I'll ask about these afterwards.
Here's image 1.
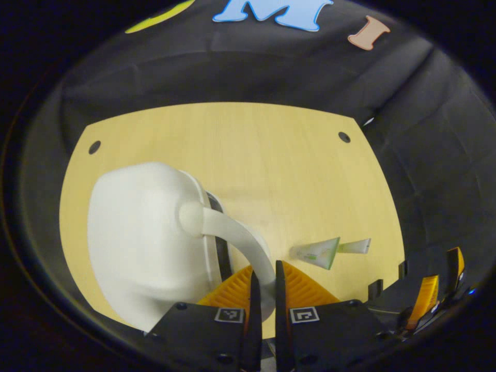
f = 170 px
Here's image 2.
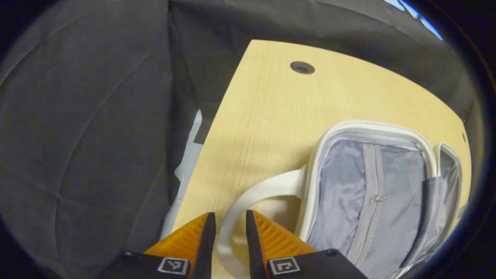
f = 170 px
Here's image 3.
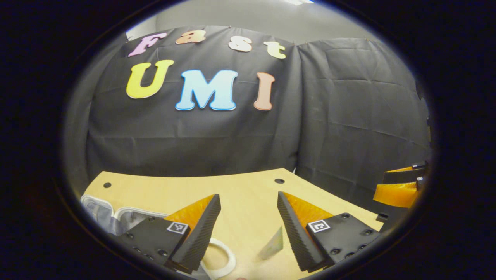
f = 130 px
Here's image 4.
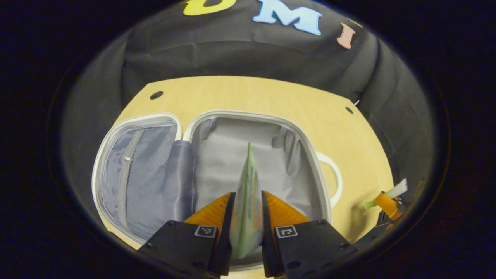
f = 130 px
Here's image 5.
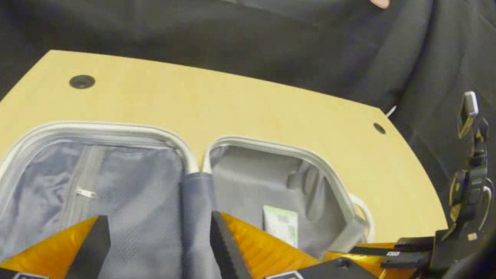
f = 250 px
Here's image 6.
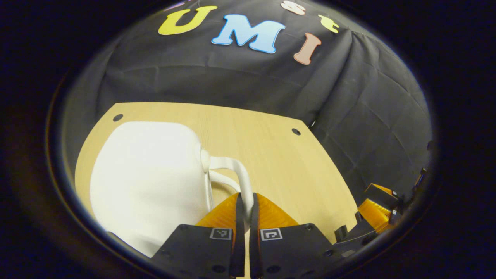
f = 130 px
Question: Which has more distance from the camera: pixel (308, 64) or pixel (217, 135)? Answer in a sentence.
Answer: Out of pixel (217, 135) and pixel (308, 64), the one further from the camera is pixel (308, 64).

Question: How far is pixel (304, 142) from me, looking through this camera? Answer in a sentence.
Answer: Pixel (304, 142) lies at roughly 0.619 m from the camera.

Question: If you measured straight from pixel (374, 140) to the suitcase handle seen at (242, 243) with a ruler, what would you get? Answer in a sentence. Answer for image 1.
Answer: The distance from pixel (374, 140) to the suitcase handle seen at (242, 243) is 1.045 m.

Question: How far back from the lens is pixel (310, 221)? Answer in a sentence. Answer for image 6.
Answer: Pixel (310, 221) appears at a camera distance of 0.260 m.

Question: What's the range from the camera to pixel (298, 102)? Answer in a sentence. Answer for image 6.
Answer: The camera sees pixel (298, 102) at a depth of 0.849 m.

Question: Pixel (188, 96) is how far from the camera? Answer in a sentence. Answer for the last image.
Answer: The picture puts pixel (188, 96) at a depth of 0.713 m.

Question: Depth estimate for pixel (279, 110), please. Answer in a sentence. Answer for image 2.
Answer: The estimated depth of pixel (279, 110) from the camera is 0.316 m.

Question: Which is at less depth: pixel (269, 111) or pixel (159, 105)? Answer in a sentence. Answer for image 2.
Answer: Of the two, pixel (269, 111) and pixel (159, 105), the one nearest the camera is pixel (269, 111).

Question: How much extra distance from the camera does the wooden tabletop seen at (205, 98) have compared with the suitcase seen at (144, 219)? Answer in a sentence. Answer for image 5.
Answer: Relative to the camera, the wooden tabletop seen at (205, 98) is deeper than the suitcase seen at (144, 219) by 0.328 m.

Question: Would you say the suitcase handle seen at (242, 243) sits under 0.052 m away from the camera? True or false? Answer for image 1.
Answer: False.

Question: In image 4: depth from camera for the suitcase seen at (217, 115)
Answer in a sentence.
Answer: Measured from the camera, the suitcase seen at (217, 115) is 0.246 m away.

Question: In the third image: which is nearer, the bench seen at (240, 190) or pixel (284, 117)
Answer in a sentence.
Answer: Of the bench seen at (240, 190) and pixel (284, 117), the camera is closer to the bench seen at (240, 190).

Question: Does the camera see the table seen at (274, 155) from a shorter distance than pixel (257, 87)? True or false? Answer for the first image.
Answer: True.

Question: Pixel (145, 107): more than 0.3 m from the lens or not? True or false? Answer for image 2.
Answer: True.

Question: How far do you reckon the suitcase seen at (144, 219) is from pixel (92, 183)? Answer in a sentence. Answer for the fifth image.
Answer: In the real scene, the suitcase seen at (144, 219) and pixel (92, 183) are separated by 0.082 m, point to point.

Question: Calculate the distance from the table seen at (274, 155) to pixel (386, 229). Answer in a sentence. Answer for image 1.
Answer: Going straight from the table seen at (274, 155) to pixel (386, 229) covers 0.514 m.

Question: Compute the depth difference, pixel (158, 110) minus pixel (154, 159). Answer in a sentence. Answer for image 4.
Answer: Pixel (158, 110) is farther from the camera than pixel (154, 159) by 0.145 m.

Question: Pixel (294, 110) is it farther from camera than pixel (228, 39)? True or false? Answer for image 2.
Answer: False.

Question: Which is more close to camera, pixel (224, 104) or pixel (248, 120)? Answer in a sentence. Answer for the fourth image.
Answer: Between pixel (224, 104) and pixel (248, 120), the one closer to the camera is pixel (248, 120).

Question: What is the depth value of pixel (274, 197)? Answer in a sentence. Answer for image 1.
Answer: The distance between the lens and pixel (274, 197) is 0.422 m.

